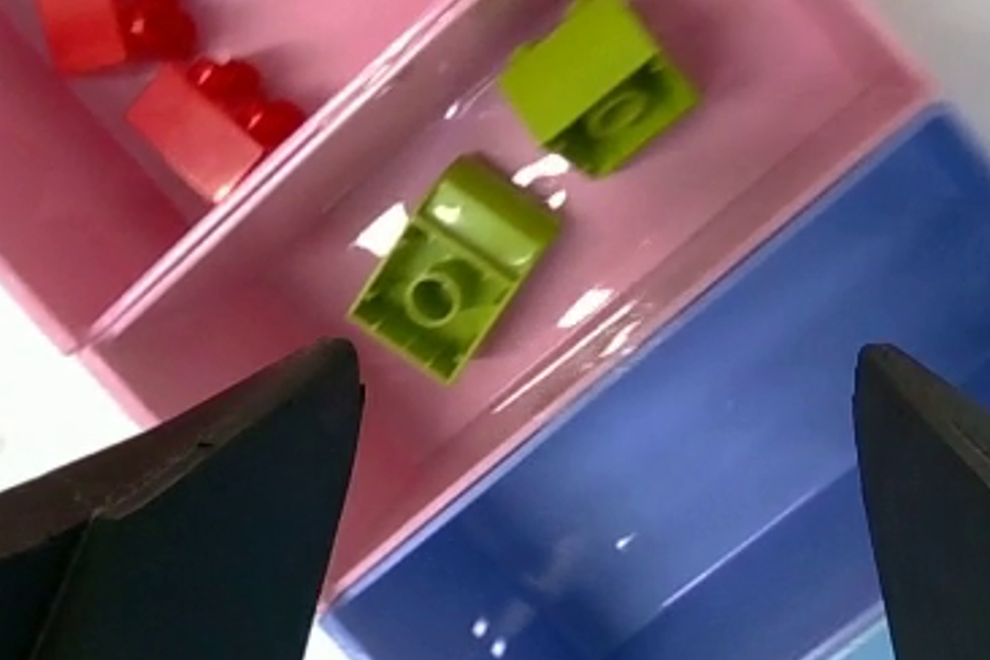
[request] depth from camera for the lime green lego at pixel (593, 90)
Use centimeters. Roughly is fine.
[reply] 22
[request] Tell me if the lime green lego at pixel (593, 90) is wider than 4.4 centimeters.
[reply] no
